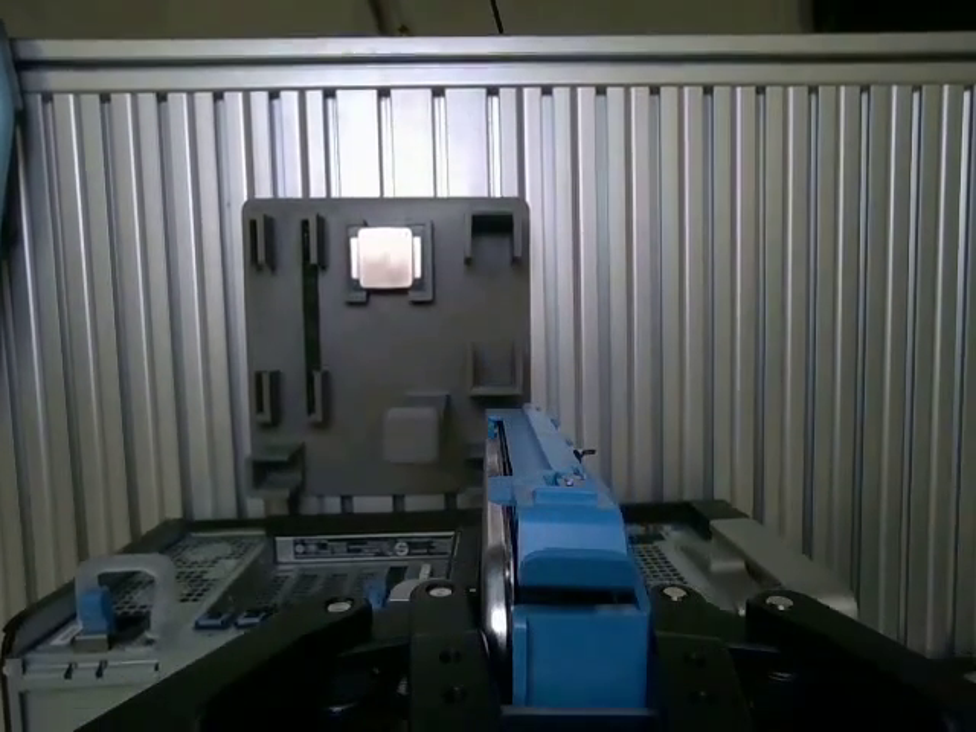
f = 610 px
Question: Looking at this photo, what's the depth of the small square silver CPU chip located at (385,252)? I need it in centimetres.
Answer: about 42.0 centimetres

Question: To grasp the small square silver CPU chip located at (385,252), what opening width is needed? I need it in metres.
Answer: about 0.048 metres

